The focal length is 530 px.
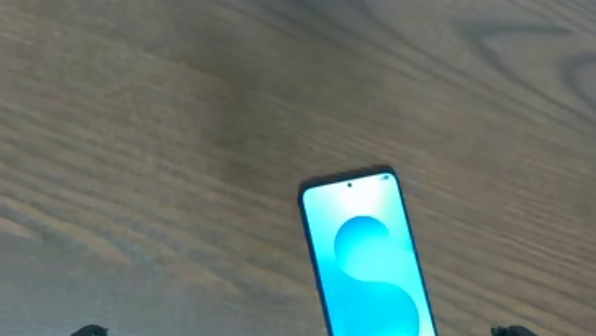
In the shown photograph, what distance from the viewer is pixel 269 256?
0.36 meters

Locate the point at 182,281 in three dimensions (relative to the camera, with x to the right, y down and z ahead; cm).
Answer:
(-7.5, 7.3, 34.6)

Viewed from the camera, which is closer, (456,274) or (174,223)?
(174,223)

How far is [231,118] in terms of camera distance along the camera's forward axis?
0.38 metres

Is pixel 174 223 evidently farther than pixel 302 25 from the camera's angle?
No

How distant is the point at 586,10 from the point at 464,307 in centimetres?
29.2

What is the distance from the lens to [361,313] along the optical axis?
1.179ft

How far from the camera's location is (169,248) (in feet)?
1.14

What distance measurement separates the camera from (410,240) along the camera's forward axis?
0.38m

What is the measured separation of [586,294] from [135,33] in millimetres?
393

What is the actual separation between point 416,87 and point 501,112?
0.247 feet

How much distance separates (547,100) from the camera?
44.2cm

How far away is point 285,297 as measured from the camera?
1.177 ft

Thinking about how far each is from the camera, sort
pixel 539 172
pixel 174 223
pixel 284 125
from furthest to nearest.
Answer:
pixel 539 172
pixel 284 125
pixel 174 223

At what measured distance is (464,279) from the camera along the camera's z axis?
0.39 metres

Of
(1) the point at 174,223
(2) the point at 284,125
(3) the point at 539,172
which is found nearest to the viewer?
(1) the point at 174,223

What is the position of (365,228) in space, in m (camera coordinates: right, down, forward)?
(0.048, 0.042, 0.372)

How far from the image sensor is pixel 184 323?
0.34m

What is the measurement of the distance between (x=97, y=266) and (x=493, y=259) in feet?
0.93

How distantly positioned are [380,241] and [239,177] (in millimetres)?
108

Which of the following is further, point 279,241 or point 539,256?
point 539,256

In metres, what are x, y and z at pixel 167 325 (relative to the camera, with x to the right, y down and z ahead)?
(-0.083, 0.100, 0.338)

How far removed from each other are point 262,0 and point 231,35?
1.49 inches
